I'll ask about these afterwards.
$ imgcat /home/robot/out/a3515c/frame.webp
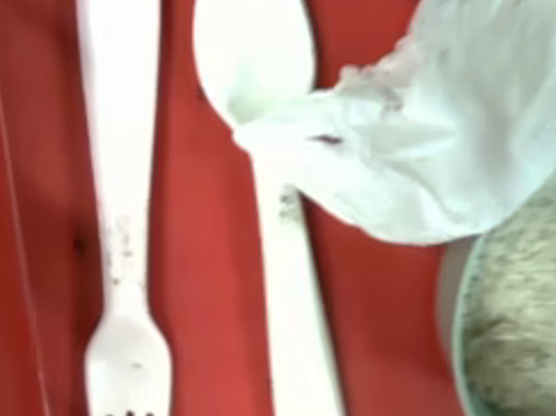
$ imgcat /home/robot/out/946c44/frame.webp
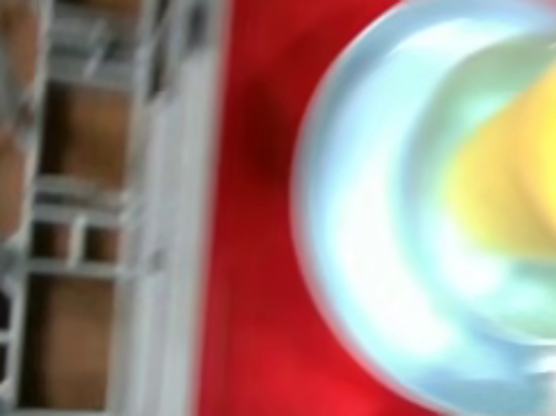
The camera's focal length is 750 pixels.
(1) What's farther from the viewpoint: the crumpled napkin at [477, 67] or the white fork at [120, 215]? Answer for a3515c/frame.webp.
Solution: the white fork
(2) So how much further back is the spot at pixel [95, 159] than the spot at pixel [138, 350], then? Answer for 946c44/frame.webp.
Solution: 0.062 m
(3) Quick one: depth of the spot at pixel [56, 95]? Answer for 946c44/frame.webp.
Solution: 0.289 m
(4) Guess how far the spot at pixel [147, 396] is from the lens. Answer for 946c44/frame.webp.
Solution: 0.218 m
